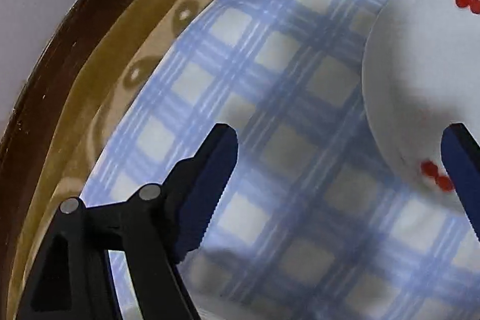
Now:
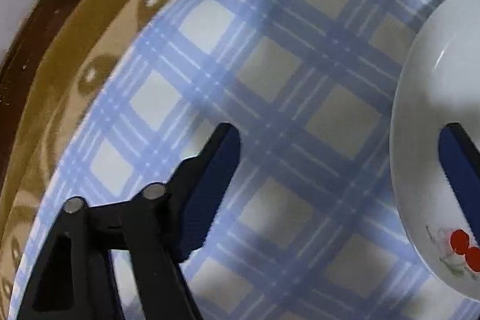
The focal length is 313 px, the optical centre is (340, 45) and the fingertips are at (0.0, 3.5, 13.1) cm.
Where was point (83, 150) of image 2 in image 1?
[130, 130]
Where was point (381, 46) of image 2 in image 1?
[357, 29]
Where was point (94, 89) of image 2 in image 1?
[138, 83]
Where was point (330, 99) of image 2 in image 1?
[322, 67]
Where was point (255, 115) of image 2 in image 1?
[270, 84]
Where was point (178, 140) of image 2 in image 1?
[212, 109]
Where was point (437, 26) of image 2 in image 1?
[395, 11]
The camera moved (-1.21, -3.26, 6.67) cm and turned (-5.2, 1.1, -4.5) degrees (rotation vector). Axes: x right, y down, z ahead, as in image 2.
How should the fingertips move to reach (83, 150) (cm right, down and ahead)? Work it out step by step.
Same point in image 1: (130, 130)
Lens distortion: too large to triangulate
Depth by eye ≈ 14.9 cm
Right of the camera ≈ -17.4 cm
Down from the camera ≈ 7.1 cm
From the fingertips = (right, down, depth) - fingertips = (-17.4, 7.1, 14.9) - (0.0, 3.5, 13.1) = (-17.4, 3.6, 1.8) cm
If I closed now, would that point be between the fingertips? no
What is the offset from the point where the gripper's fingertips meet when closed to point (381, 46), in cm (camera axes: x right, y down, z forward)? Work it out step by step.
Same point in image 1: (357, 29)
Lens distortion: small
Corrected for the turn = (357, 29) rotated by (5.2, -1.1, 4.5) degrees = (353, 2)
Shift in y = 2 - 46 = -44 px
Pixels from centre = 2 - 45 = -43 px
Depth = (focal length · move down - pixels from centre · move ahead) / shift = (313 · (-3.26) - (-43) · 6.67) / (-44) = (-1020.38 - (-286.81)) / (-44) = -733.57 / (-44) = 16.7 cm
Right of the camera = (x - centre x) · depth / focal length = (381 - 340) · 16.7 / 313 = 2.2 cm
Down from the camera = (y - centre y) · depth / focal length = (46 - 45) · 16.7 / 313 = 0.1 cm
From the fingertips = (right, down, depth) - fingertips = (2.2, 0.1, 16.7) - (0.0, 3.5, 13.1) = (2.2, -3.4, 3.6) cm
If I closed now, would that point be between the fingertips? no
